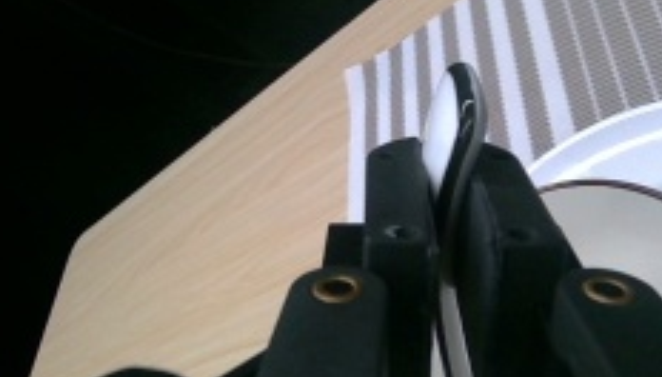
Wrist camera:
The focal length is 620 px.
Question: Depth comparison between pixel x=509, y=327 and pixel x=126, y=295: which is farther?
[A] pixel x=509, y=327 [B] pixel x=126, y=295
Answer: [B] pixel x=126, y=295

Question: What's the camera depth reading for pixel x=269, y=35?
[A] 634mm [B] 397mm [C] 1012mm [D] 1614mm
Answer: [D] 1614mm

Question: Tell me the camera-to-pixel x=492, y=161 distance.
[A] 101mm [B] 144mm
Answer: [A] 101mm

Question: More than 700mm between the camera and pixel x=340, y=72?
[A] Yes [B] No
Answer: [B] No

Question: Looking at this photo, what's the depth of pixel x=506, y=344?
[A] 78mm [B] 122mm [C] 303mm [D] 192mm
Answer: [A] 78mm

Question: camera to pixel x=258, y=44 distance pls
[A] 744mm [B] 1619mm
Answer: [B] 1619mm

